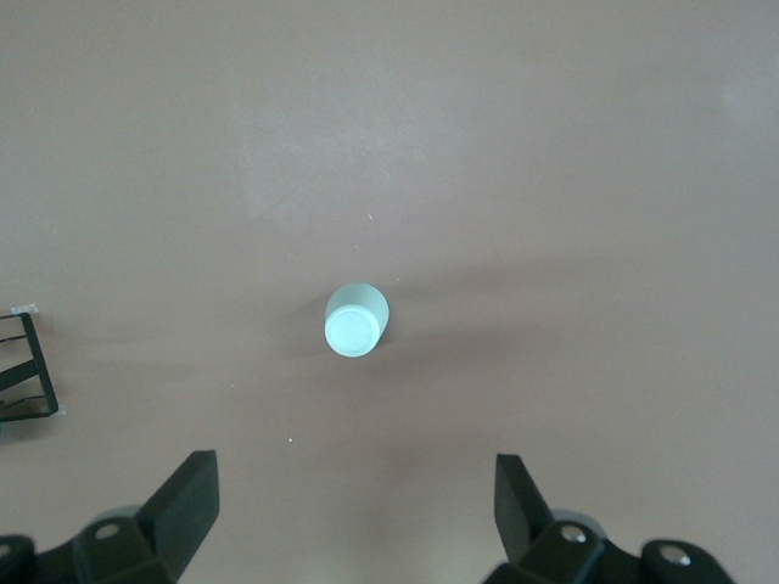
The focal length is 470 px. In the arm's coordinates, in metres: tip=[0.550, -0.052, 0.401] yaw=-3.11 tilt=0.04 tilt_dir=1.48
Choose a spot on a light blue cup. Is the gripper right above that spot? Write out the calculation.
Light blue cup: pixel (358, 309)
Where the gripper would land: (381, 290)
Gap right in the image ≈ -0.023 m
Gap up in the image ≈ -0.007 m
Image right, in the arm's axes = (cos(yaw), sin(yaw)) = (cos(-3.11), sin(-3.11)) = (-1.000, -0.032)
Image up, in the arm's axes = (-sin(yaw), cos(yaw)) = (0.032, -1.000)
Move = gap right × image right + gap up × image up = -0.023 × (-1.000, -0.032) + (-0.007) × (0.032, -1.000) = (0.023, 0.008) m
New position = tip + move = (0.550, -0.052) + (0.023, 0.008) = (0.573, -0.044) m
Length of the move = √(0.023² + 0.008²) = 0.024 m
Lined up (within 0.02 m)? 0.024 ≥ 0.02, so no
